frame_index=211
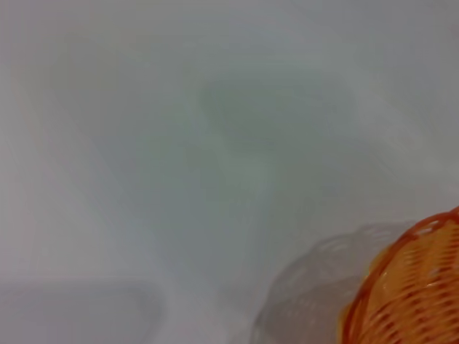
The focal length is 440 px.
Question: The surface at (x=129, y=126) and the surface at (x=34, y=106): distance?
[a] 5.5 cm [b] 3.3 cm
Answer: a

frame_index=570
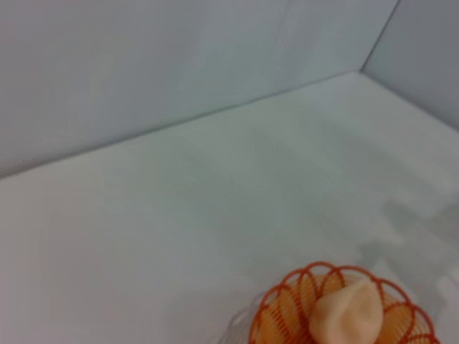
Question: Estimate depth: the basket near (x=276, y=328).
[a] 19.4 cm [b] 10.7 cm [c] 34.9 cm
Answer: c

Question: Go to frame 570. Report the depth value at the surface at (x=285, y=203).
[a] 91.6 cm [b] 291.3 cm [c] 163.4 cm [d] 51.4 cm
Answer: d

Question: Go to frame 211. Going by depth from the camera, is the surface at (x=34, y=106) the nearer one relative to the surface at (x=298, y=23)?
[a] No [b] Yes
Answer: b

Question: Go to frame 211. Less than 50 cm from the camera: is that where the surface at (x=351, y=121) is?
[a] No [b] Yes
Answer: b

